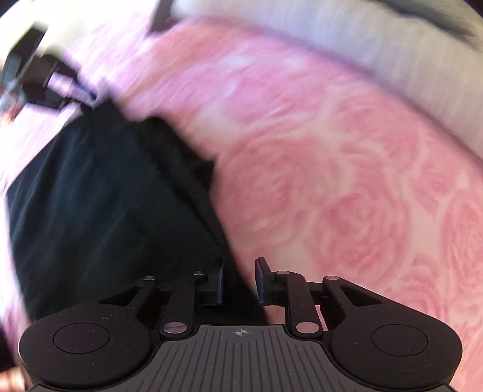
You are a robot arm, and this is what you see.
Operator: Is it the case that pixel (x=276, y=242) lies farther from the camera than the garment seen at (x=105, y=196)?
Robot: no
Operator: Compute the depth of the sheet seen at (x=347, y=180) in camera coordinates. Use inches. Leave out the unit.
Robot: 7.9
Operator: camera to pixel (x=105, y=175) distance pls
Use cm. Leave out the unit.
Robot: 23.5
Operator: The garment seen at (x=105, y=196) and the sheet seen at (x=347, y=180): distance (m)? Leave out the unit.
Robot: 0.263
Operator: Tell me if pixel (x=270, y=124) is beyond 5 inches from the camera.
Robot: yes
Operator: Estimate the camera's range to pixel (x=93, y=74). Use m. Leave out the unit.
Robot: 0.372
